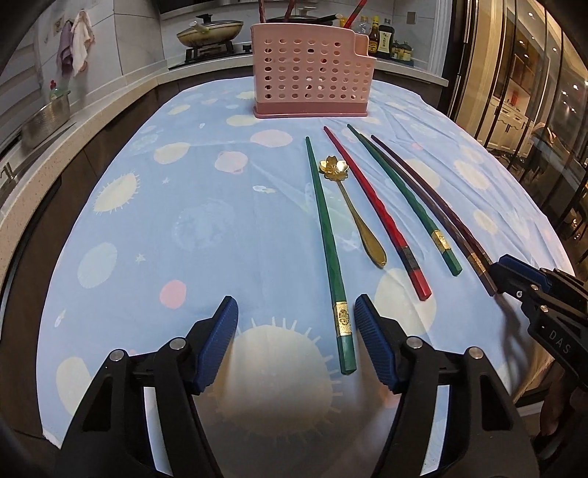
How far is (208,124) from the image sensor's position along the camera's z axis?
11.03 inches

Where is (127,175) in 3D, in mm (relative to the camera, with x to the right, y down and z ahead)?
(-198, -74, 207)

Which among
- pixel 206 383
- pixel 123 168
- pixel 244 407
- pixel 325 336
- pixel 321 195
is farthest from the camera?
pixel 123 168

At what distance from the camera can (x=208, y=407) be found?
0.084 m

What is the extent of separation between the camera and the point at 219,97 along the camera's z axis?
1.224 feet

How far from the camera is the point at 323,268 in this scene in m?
0.139

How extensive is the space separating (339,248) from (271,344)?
0.076 metres

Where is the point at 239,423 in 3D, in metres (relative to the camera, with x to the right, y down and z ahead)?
(-0.027, 0.089, 0.080)

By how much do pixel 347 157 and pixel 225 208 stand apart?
0.135 m

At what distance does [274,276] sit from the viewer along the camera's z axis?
0.135 metres

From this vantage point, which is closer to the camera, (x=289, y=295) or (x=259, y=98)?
(x=289, y=295)

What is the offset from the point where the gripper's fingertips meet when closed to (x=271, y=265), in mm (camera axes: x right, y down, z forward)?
(-14, -18, 9)

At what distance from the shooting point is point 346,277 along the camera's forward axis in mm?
135

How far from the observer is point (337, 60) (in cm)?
23.9

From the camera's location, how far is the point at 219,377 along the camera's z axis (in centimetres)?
9.5

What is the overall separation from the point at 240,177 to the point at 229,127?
4.93 inches

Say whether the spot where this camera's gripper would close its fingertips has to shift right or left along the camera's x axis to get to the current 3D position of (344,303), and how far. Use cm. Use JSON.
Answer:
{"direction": "right", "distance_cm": 2.8}

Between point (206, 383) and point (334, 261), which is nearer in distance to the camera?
point (206, 383)

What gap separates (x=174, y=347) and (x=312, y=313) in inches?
2.95

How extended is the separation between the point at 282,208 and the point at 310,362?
111 mm

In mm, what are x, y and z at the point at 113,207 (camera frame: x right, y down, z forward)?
(-184, -32, 174)

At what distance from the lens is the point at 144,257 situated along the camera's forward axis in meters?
0.139

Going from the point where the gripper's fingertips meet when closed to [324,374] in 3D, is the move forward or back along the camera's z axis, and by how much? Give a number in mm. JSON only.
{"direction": "back", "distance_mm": 32}

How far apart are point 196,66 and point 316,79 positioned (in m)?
0.629

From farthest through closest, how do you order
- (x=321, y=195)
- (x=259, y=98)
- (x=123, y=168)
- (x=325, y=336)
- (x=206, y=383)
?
(x=259, y=98), (x=123, y=168), (x=321, y=195), (x=325, y=336), (x=206, y=383)

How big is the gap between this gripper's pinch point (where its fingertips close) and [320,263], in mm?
28

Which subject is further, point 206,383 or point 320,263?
point 320,263
